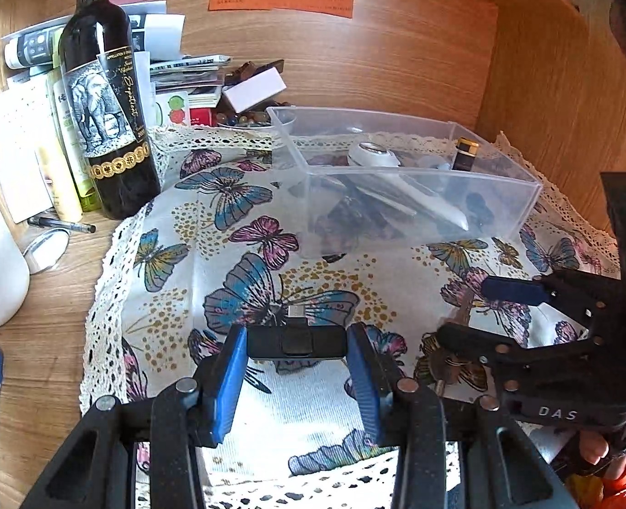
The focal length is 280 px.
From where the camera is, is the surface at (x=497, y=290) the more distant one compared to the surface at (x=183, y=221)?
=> No
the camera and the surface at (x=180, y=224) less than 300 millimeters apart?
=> Yes
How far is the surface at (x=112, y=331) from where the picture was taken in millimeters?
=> ~135 millimeters
